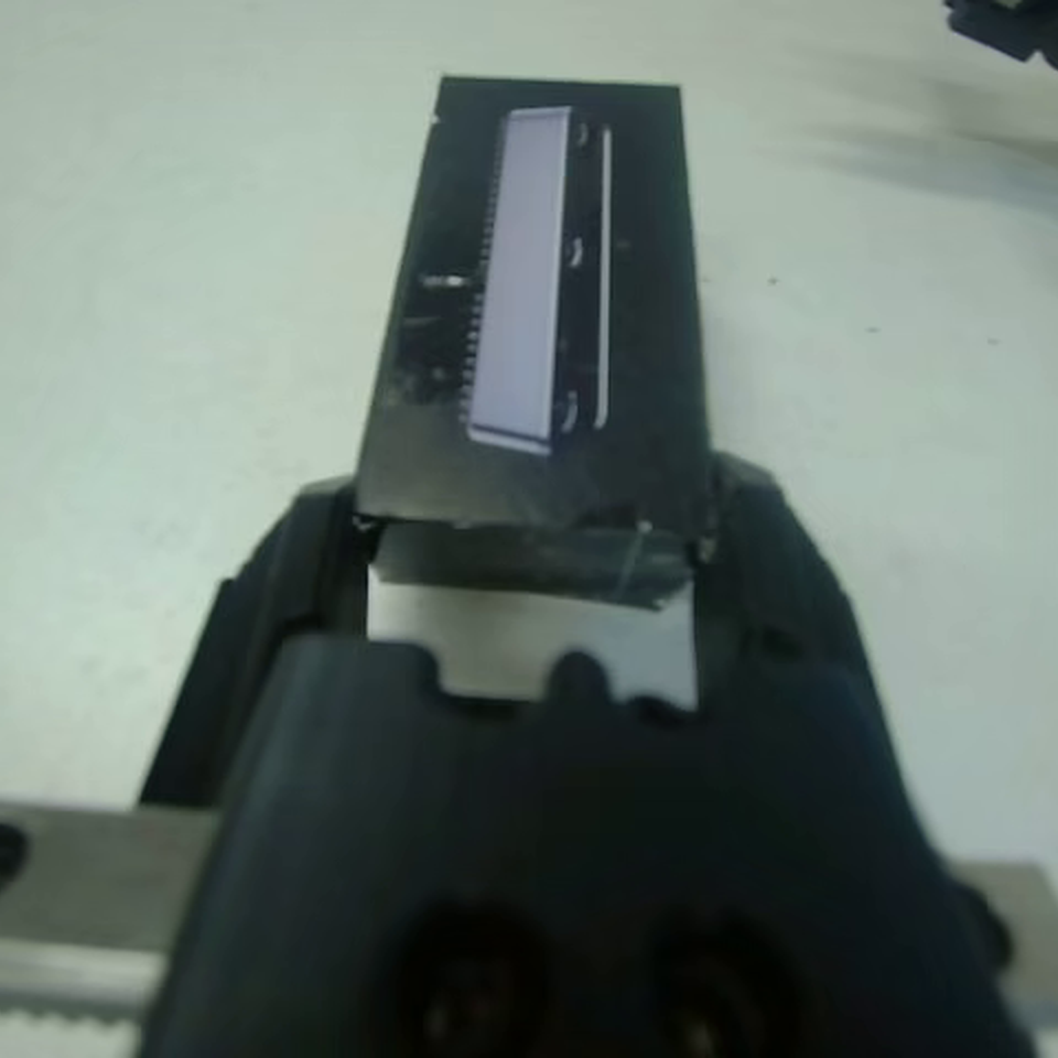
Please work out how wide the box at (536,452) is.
0.052 m
